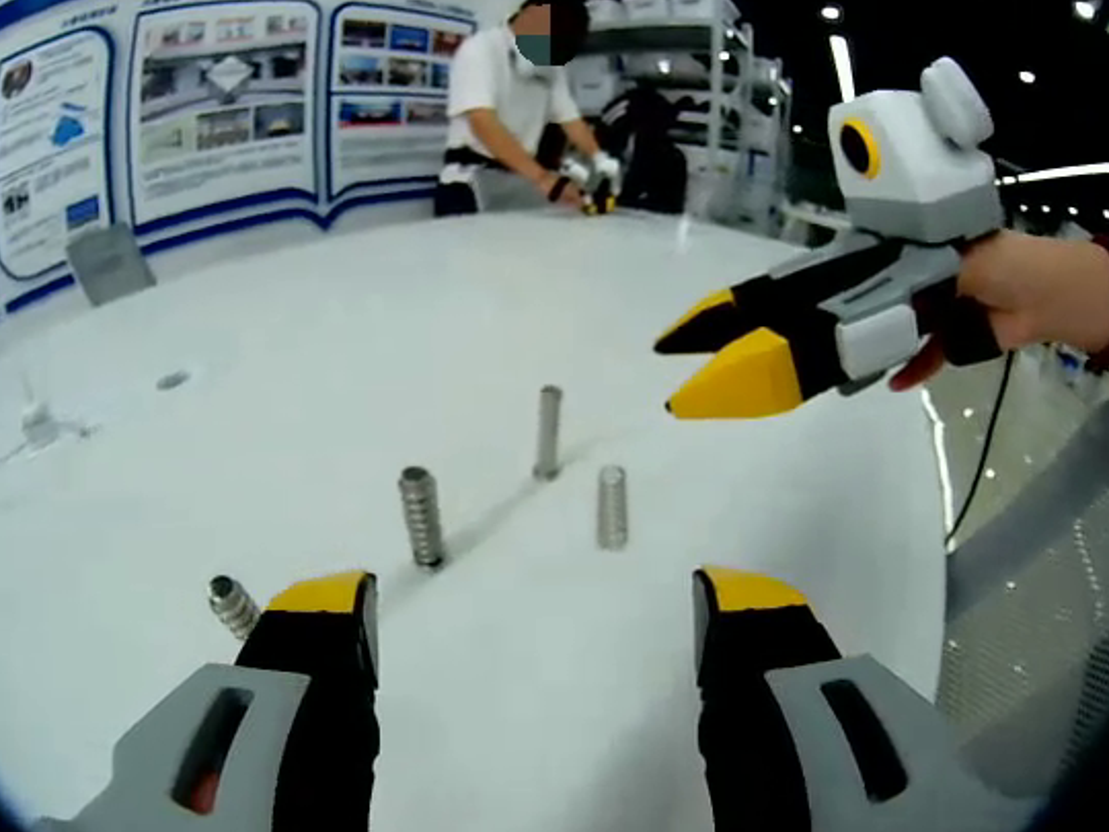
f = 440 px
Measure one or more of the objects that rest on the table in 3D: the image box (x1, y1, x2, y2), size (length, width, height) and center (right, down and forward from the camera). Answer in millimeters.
metal bolt: [398, 466, 446, 571]; [15, 7, 58]; [-57, 50, 185] mm

